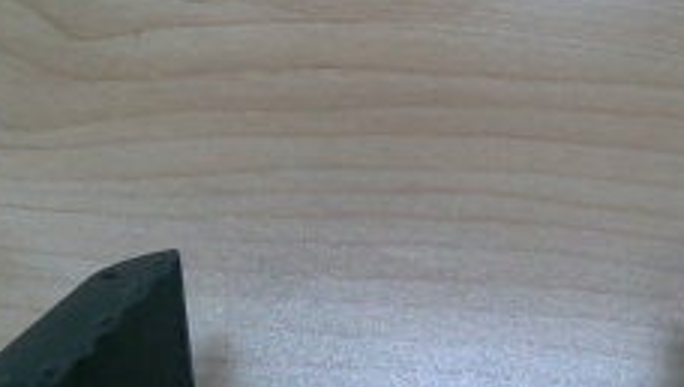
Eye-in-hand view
| depth reading for the spot at (565, 163) (mm) | 122 |
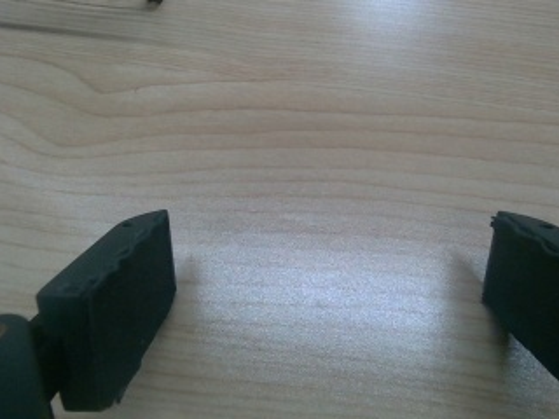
| depth reading for the spot at (390, 61) (mm) | 143 |
